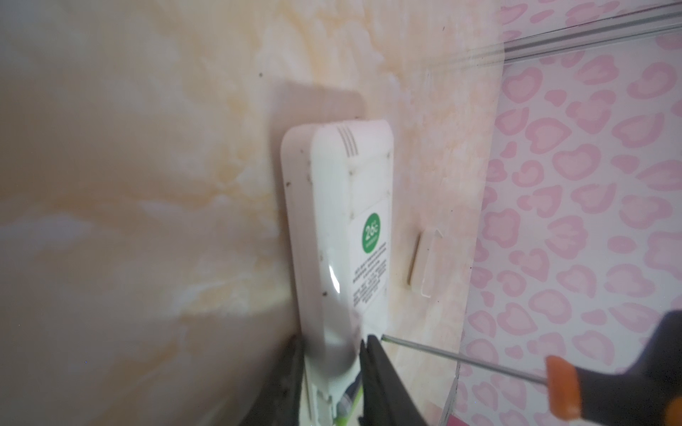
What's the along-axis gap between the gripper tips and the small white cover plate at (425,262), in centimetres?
Only counting the approach direction, the small white cover plate at (425,262) is forward of the fingertip plane by 9.6 cm.
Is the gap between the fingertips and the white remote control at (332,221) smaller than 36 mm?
No.
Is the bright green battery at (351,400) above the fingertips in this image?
No.
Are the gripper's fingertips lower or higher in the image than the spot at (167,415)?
The gripper's fingertips are higher in the image.
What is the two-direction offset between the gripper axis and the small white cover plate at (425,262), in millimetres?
The sideways and vertical offset from the gripper's axis to the small white cover plate at (425,262) is 79 mm to the right and 34 mm down.
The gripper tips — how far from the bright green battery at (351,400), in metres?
Measured at the fingertips, my distance to the bright green battery at (351,400) is 0.031 m.
